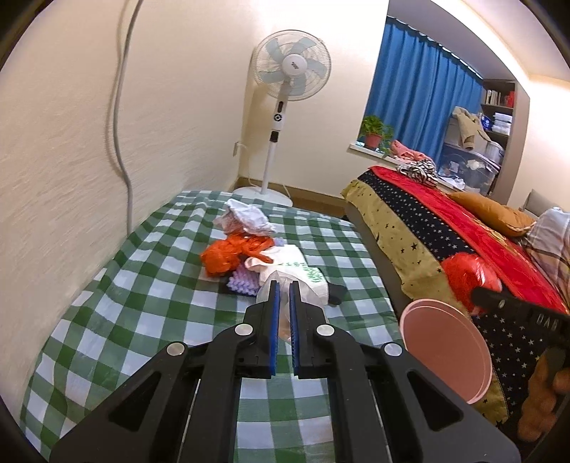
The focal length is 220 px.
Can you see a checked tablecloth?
yep
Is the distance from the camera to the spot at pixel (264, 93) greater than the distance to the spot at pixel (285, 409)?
yep
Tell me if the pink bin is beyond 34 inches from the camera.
nope
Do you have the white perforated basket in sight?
nope
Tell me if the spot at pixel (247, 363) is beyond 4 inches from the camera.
nope
